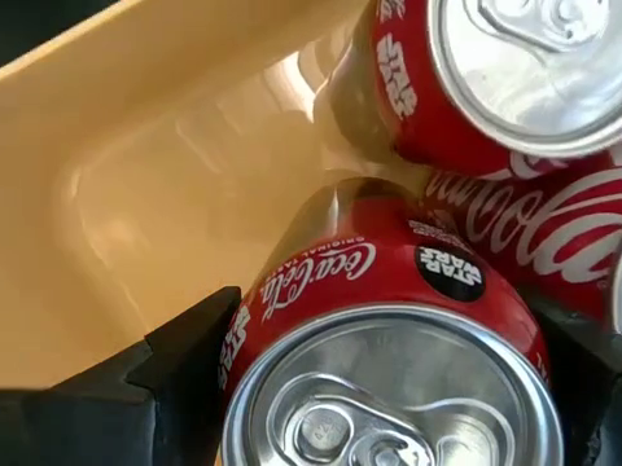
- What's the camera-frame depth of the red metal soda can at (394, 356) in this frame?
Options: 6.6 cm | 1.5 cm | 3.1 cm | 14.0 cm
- 6.6 cm
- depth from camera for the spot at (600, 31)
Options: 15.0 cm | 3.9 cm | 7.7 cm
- 7.7 cm
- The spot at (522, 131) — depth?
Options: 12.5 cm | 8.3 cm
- 8.3 cm
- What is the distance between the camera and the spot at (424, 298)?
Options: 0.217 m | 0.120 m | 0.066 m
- 0.066 m
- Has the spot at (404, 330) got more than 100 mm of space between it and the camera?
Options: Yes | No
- No
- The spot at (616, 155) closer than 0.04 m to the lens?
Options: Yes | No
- No
